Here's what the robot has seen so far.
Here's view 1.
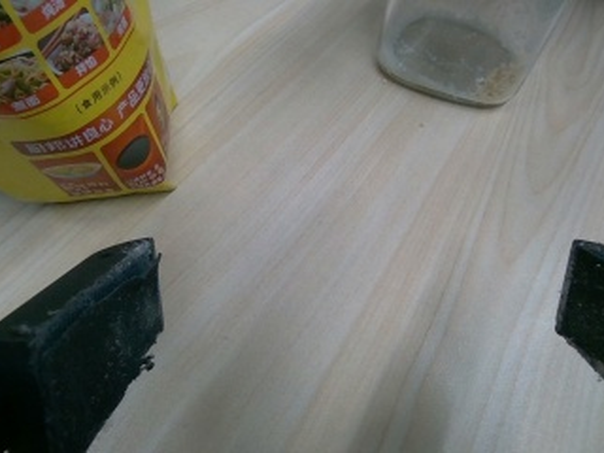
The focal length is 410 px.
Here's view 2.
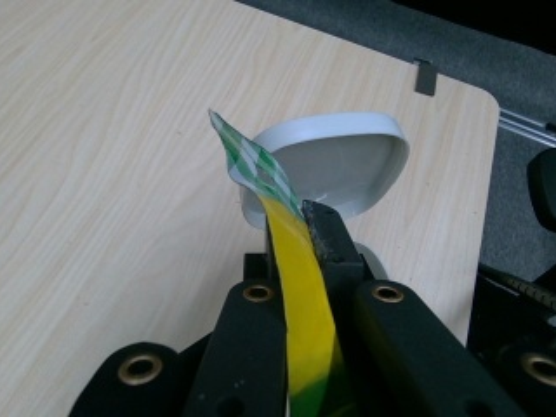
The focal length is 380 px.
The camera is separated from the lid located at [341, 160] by 17.3 cm.
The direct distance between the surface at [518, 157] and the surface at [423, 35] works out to 57.5 cm.
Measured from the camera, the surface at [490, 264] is 106.8 cm away.
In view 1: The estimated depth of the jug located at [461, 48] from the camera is 18.4 cm.
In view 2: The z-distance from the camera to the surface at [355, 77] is 41.1 cm.
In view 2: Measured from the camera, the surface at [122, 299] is 28.1 cm away.
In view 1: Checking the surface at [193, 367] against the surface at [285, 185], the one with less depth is the surface at [193, 367].
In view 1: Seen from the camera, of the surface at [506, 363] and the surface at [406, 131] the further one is the surface at [406, 131].
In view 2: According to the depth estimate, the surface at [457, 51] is 143.1 cm from the camera.
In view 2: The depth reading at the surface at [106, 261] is 29.2 cm.
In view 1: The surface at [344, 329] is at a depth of 13.1 cm.
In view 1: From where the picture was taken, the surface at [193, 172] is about 16.2 cm away.
